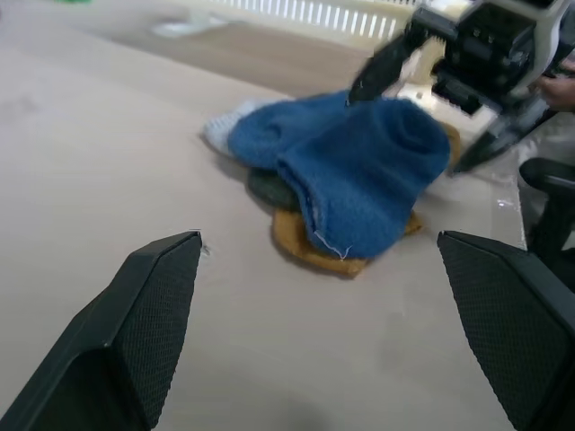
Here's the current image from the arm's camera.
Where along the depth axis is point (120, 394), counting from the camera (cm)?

6.1 cm.

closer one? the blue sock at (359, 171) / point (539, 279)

Point (539, 279).

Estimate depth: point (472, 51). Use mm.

218 mm.

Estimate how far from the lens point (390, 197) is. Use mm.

226 mm.

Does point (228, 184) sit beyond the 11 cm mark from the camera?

Yes.

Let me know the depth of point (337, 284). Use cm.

18.4 cm.

